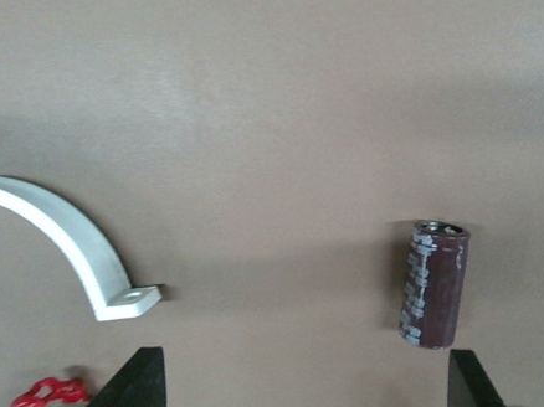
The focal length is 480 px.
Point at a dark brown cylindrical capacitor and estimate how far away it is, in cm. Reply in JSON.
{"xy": [439, 243], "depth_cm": 23.7}
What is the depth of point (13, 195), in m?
0.25
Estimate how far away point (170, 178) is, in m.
0.27
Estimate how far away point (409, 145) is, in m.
0.26
